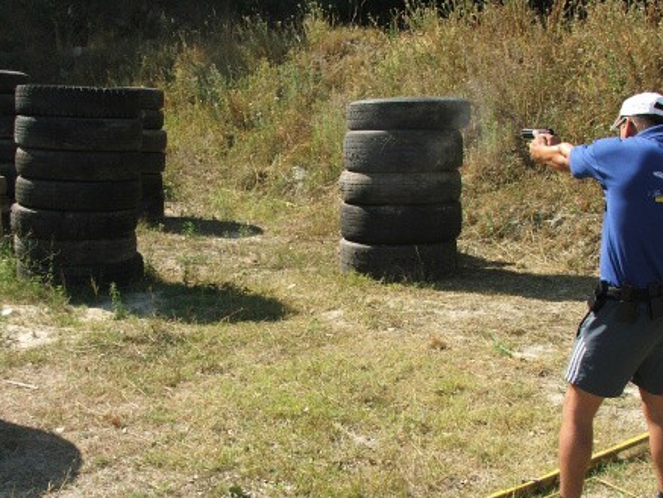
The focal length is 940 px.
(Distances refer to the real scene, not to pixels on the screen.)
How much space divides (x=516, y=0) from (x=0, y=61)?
12209 mm

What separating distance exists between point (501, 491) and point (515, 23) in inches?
350

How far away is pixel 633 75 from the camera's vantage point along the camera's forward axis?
10202 mm

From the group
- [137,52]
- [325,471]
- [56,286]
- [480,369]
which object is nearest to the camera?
[325,471]

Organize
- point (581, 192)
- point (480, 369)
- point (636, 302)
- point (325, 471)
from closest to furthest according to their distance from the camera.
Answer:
1. point (636, 302)
2. point (325, 471)
3. point (480, 369)
4. point (581, 192)

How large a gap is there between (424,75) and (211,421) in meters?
8.47

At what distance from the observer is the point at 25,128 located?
7.64 meters

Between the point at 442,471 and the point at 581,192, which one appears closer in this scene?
the point at 442,471

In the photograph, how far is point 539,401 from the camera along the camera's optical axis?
5534 mm

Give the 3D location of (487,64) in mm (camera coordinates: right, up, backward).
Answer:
(1961, 2315, -11756)

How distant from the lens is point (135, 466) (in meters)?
4.55

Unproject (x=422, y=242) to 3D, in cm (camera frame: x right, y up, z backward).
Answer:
(81, 6, -834)

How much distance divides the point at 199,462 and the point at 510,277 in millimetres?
4752

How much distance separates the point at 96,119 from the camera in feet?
24.8

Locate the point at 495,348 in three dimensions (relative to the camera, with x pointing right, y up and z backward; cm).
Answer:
(113, -68, -649)

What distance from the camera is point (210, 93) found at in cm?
1556

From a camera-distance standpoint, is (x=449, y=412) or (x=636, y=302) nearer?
(x=636, y=302)

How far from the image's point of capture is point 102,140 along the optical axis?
753 centimetres

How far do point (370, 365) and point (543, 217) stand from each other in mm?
4395

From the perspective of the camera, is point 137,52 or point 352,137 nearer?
point 352,137

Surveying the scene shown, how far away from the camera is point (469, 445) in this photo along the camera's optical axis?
190 inches

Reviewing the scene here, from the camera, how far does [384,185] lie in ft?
27.0

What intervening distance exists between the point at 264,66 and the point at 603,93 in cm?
664
